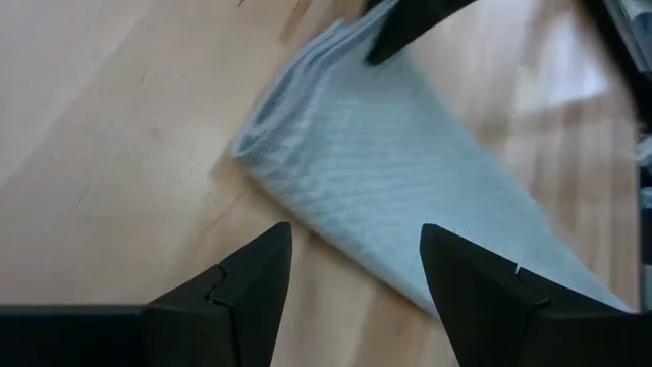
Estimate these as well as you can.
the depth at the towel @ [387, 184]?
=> It's about 15.0 centimeters away.
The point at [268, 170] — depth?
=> Close to 12.4 centimeters.
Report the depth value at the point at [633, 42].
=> The depth is 49.1 centimeters.
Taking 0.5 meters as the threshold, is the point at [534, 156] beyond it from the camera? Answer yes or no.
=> No
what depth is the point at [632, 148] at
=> That's 46.8 centimeters.
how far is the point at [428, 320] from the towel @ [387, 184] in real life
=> Somewhere around 8.1 centimeters.
